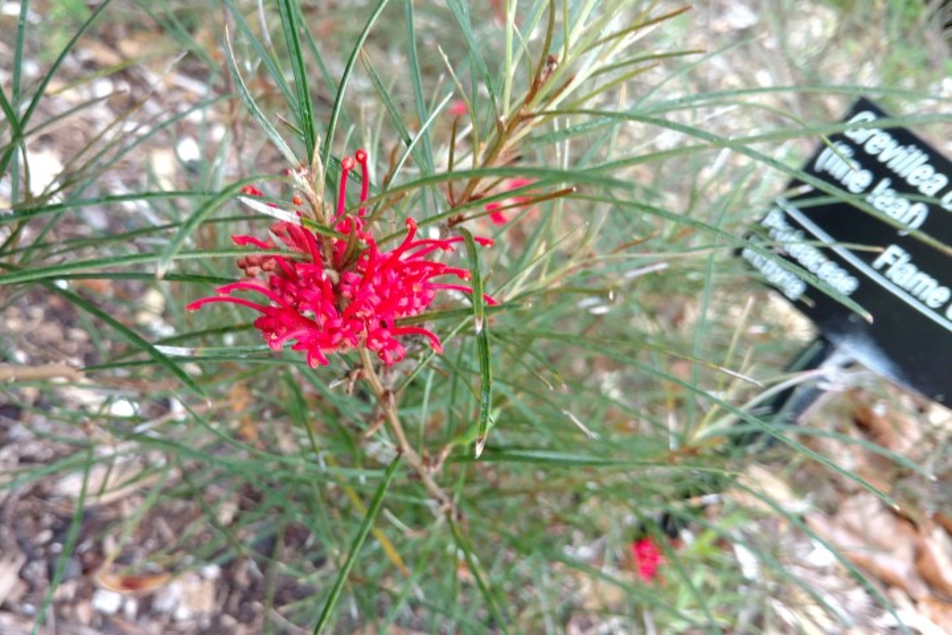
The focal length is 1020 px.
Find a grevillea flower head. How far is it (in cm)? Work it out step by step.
Pixel: (340, 282)
Endpoints: (189, 306), (491, 298)
Size in the image = sqrt((491 - 189)^2 + (306 - 298)^2) = 302 px
Real size ≈ 5.8 cm
Depth = focal length * real size / size in the image = 1020 * 5.8 / 302 = 19.6 cm
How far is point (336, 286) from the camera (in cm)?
19.4
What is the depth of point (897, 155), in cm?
33.9
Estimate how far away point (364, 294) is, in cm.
19.2
